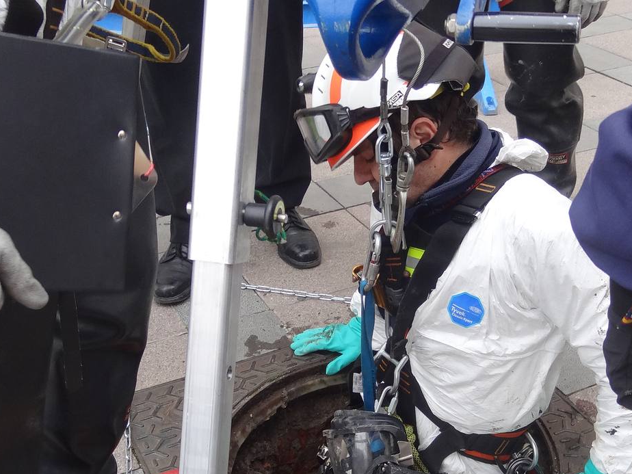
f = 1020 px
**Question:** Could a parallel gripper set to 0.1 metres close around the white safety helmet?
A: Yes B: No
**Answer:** B

